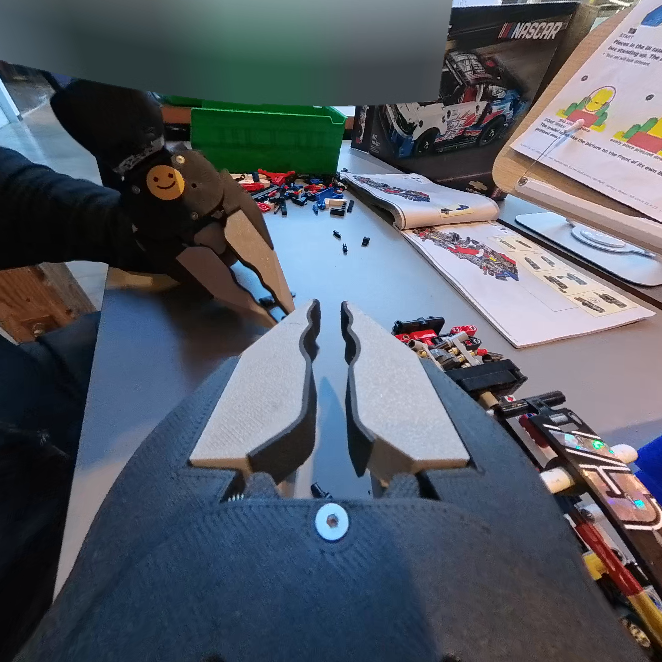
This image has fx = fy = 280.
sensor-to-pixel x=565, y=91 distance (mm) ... 393
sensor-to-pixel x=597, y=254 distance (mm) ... 420
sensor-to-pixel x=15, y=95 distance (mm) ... 3896
